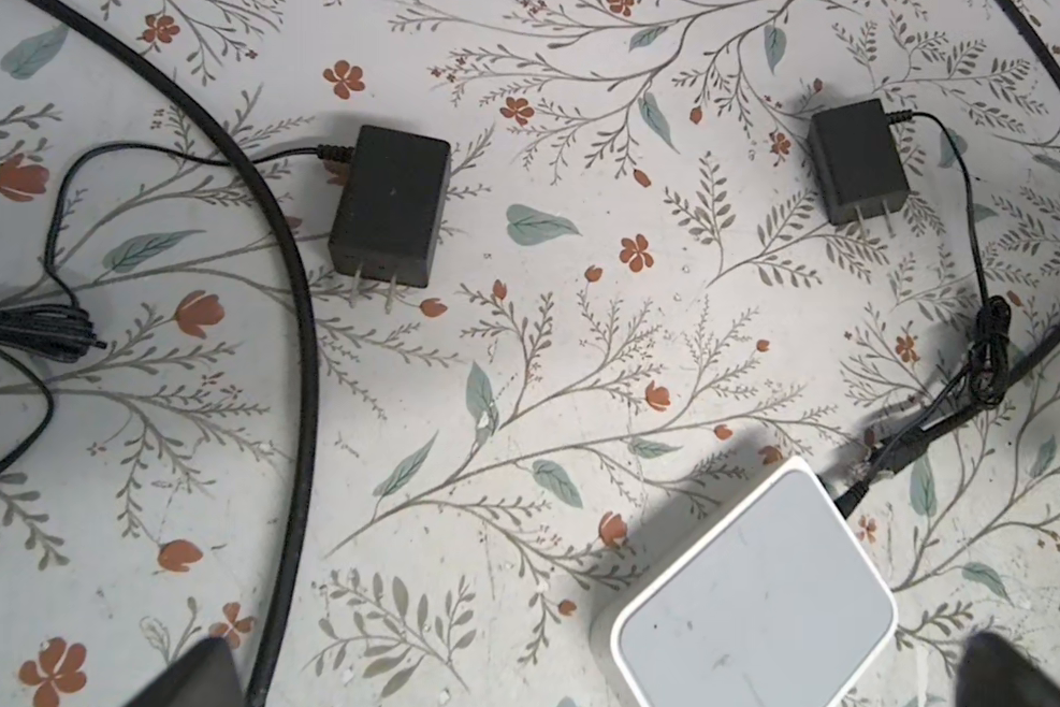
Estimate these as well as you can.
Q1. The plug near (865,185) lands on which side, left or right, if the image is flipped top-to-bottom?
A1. right

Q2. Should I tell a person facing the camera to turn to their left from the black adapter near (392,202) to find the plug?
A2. yes

